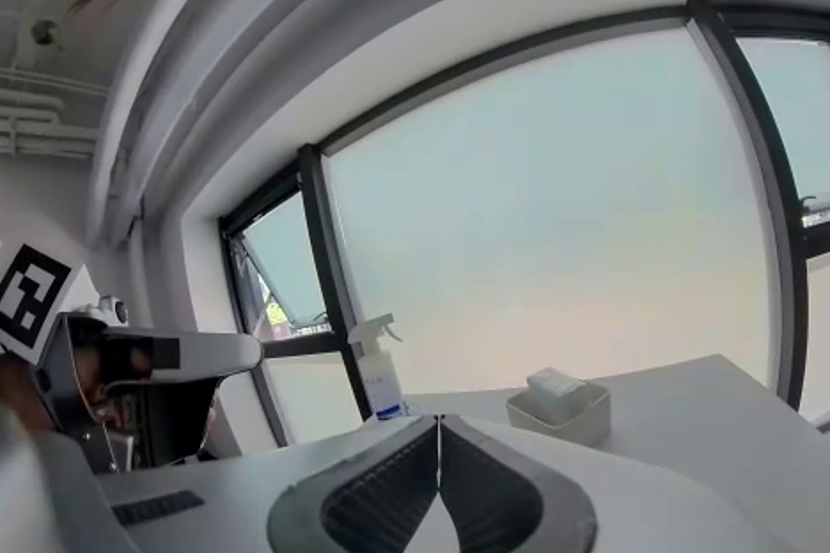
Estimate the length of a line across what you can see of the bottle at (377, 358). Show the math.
Real size ≈ 17.6 cm
Edges: (369, 322), (391, 417)
Apparent size = √((391 - 369)² + (417 - 322)²) = 98 px
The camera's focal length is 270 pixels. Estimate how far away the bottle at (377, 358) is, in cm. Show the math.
Distance from the camera = focal length × real size / apparent size = 270 × 17.6 / 98 = 48.5 cm
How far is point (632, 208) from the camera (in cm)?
70.9
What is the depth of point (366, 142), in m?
1.044
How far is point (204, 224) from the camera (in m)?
1.341
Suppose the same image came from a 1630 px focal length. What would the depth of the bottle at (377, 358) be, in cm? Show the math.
Distance from the camera = focal length × real size / apparent size = 1630 × 17.6 / 98 = 292.7 cm
